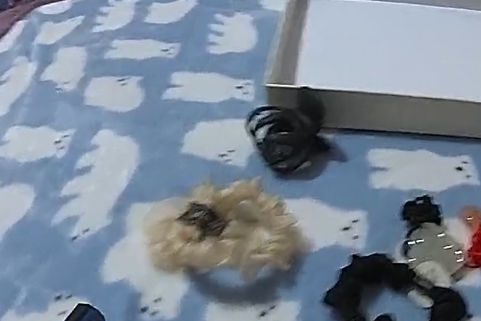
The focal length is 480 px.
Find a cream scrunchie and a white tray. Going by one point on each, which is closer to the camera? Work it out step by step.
Cream scrunchie: pixel (242, 228), depth: about 26.1 cm
White tray: pixel (396, 53), depth: about 42.4 cm
Compare the depths: 26.1 < 42.4
Answer: cream scrunchie
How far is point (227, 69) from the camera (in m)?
0.40
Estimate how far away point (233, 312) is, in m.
0.24
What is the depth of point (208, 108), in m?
0.36
